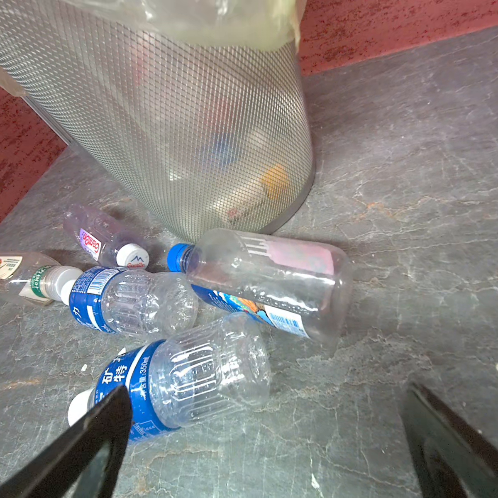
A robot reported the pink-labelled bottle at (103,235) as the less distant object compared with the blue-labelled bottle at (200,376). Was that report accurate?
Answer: no
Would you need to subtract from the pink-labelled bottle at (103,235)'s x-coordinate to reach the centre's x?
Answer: no
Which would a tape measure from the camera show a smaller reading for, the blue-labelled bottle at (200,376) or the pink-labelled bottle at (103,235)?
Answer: the blue-labelled bottle
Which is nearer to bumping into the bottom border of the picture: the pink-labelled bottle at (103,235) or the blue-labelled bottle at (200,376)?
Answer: the blue-labelled bottle
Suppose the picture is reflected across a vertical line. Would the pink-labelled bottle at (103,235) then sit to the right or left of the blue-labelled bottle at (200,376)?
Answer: right
